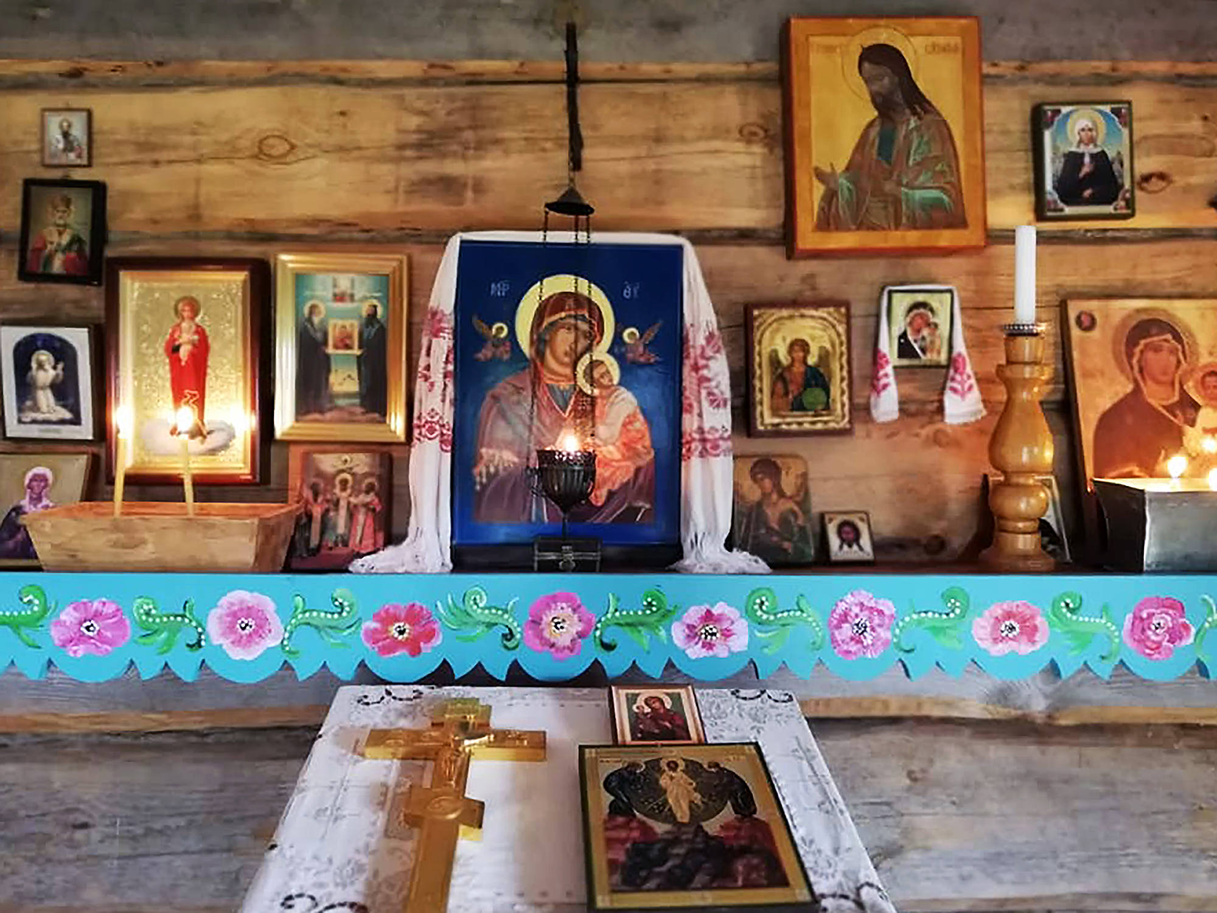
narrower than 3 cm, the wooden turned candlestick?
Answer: No.
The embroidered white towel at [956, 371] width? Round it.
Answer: 14 cm.
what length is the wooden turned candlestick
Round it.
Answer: 28 cm.
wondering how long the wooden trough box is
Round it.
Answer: 28 cm.
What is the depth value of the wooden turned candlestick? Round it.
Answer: 149 cm.
